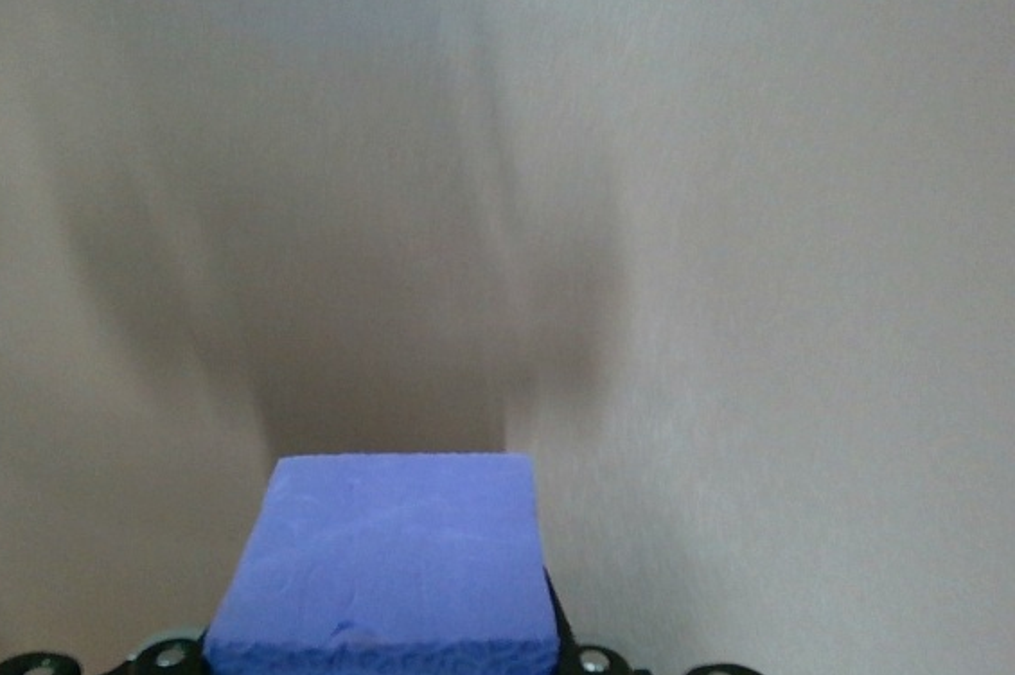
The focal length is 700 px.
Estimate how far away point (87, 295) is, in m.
0.19
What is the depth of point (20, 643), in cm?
22.6
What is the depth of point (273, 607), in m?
0.12
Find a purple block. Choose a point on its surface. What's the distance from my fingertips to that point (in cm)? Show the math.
Where the fingertips would meet: pixel (402, 619), depth ≈ 16.4 cm
Purple block: pixel (381, 643), depth ≈ 11.1 cm
Ahead = object depth − fingertip depth = 11.1 − 16.4 = -5.3 cm
Right of the fingertips ≈ 0.0 cm
Down from the fingertips ≈ -1.6 cm
Straight-line distance = √(ahead² + right² + down²) = √((-5.3)² + 0.0² + (-1.6)²) = 5.5 cm
